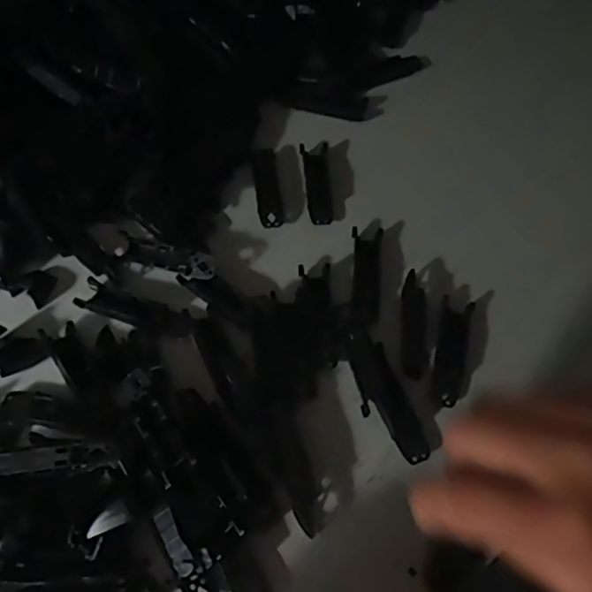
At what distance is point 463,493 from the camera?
21.0 cm

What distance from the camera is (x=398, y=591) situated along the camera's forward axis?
270 mm

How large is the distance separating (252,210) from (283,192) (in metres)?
0.024

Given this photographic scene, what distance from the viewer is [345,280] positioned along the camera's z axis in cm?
34.7

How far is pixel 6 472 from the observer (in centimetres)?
27.1

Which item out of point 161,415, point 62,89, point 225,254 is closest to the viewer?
point 161,415

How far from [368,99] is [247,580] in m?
0.326

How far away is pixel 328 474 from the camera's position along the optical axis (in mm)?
291

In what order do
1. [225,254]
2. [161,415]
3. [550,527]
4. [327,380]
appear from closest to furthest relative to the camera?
[550,527], [161,415], [327,380], [225,254]

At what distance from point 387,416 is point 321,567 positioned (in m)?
0.079

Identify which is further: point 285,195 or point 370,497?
point 285,195

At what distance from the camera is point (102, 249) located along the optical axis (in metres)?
0.352

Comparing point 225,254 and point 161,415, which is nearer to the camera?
point 161,415

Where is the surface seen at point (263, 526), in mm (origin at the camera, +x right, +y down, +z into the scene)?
(-15, 109, 276)

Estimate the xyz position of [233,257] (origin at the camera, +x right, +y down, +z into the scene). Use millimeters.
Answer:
(-38, -23, 354)

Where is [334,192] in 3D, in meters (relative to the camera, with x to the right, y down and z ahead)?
(0.025, -0.068, 0.381)

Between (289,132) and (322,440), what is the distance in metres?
0.223

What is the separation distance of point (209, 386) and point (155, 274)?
3.26 inches

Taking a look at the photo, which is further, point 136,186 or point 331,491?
point 136,186

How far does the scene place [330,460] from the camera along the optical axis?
29.5 cm

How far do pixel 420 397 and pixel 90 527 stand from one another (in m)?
0.172

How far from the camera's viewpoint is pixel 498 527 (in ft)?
0.663

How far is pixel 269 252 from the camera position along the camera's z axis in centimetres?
36.0
